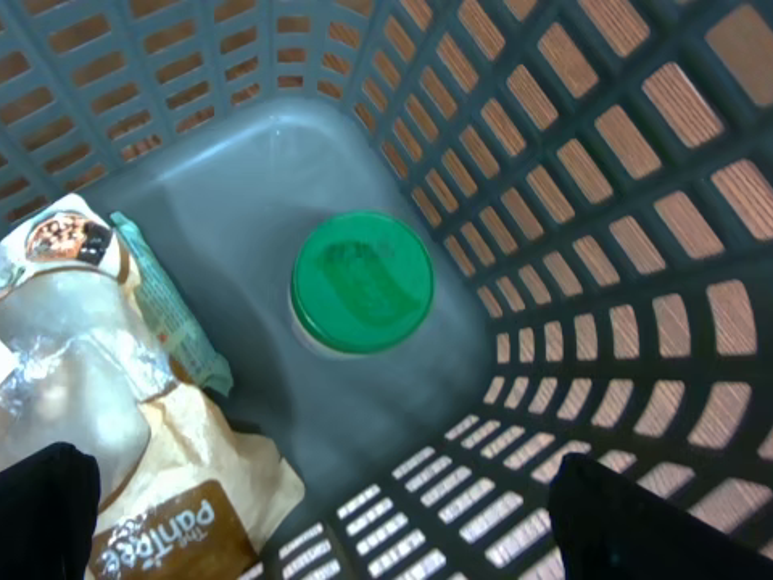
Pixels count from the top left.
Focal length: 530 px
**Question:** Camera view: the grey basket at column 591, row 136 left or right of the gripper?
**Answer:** right

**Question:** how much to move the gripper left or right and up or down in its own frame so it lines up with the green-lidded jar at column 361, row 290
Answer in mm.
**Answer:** right by 20, then down by 33

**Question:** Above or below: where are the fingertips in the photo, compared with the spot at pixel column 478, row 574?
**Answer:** above

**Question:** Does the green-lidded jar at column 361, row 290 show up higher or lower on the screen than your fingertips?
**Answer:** higher

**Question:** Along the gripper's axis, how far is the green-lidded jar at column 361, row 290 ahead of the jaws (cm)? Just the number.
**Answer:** 14.6

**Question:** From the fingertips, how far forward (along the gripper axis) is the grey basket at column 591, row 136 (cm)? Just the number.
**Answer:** 12.1

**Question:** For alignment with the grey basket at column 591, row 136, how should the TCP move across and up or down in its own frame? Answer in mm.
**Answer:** right by 98, then up by 40

